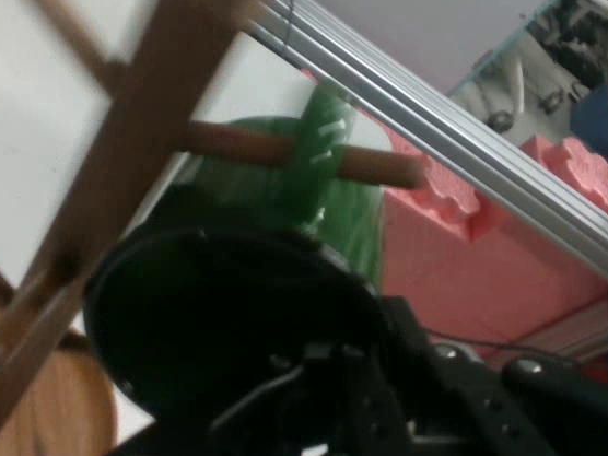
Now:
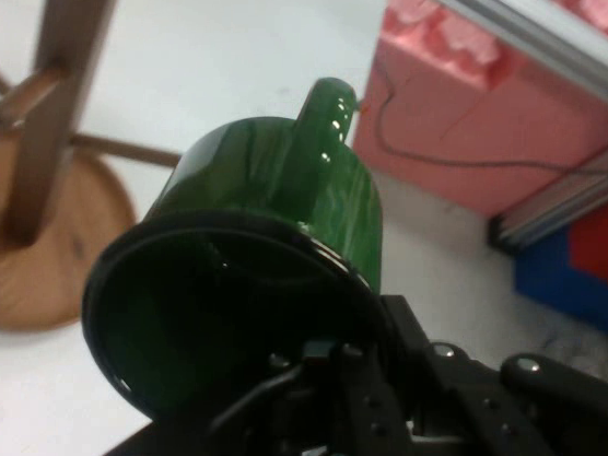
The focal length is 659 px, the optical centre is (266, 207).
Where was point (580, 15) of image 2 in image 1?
[562, 178]
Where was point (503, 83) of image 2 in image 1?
[484, 235]
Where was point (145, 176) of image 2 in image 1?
hidden
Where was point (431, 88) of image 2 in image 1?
[411, 232]
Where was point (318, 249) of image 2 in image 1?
moved
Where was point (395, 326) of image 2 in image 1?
on the gripper
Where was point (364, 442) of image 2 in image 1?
on the gripper
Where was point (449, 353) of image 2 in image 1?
on the gripper
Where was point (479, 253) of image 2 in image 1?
hidden
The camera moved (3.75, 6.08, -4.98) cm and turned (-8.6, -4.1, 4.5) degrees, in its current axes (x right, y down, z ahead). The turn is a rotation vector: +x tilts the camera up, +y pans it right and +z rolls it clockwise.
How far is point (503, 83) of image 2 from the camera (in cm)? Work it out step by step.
In image 1: (484, 235)
Lens distortion: small
Without the rotation = (484, 235) rotated by (8.6, 4.1, -4.5) degrees = (537, 116)
Parallax in x = 537 - 503 = 34 px
Pixels from centre = 537 - 266 = 271 px
Depth = (focal length * move right - pixels from centre * move ahead) / parallax = (659 * 3.75 - 271 * (-4.98)) / 34 = (2471.25 - (-1349.58)) / 34 = 3820.83 / 34 = 112.4 cm
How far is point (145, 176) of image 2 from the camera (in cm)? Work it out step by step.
In image 1: hidden, so can't triangulate
Estimated depth ≈ 50.8 cm
